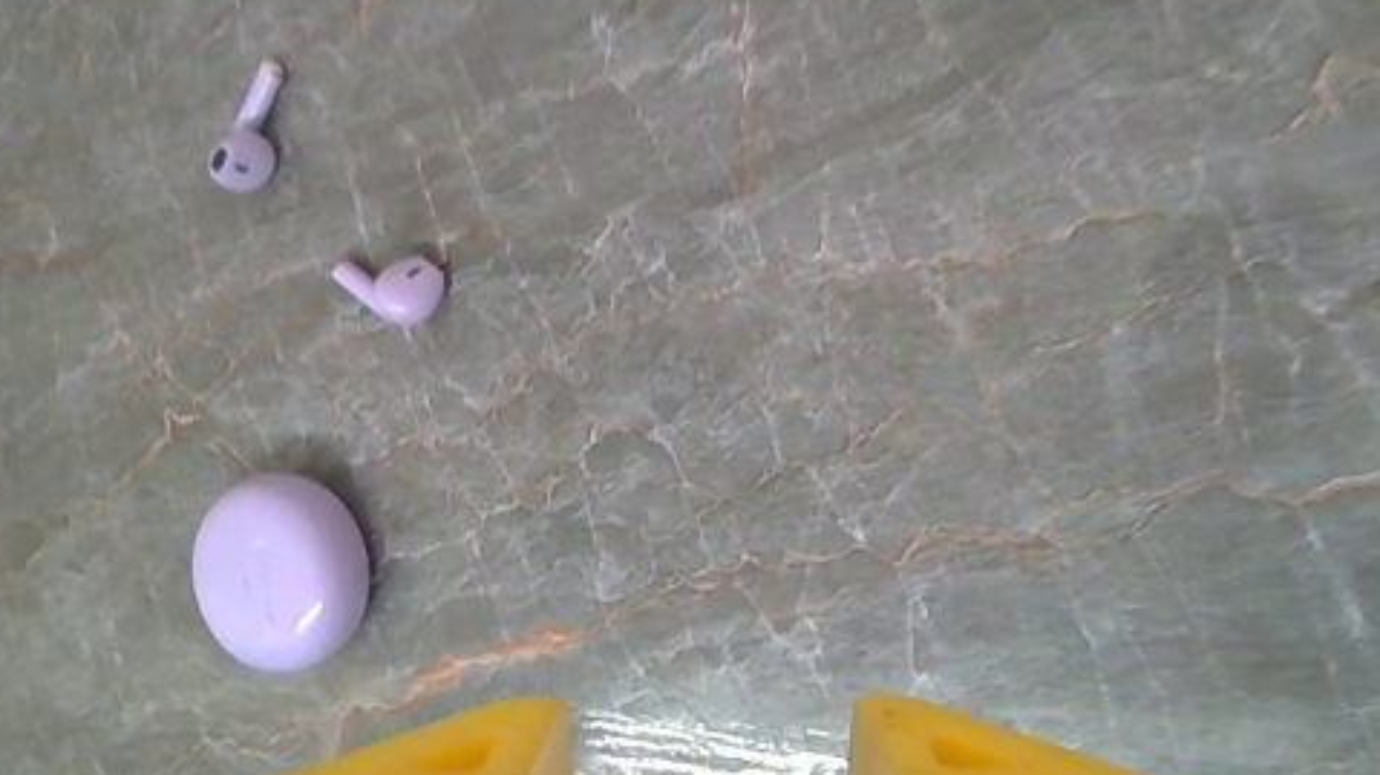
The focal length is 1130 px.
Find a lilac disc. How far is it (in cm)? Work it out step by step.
Pixel: (280, 554)
Endpoints: (280, 473), (280, 669)
Span in the image = 669 - 473 = 196 px
True span ≈ 4.8 cm
Distance = focal length * true span / span in the image = 1130 * 4.8 / 196 = 27.7 cm
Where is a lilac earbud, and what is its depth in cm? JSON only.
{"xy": [410, 289], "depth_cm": 26.2}
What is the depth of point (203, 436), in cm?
30.7
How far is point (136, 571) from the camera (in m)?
0.32
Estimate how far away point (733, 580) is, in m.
0.24
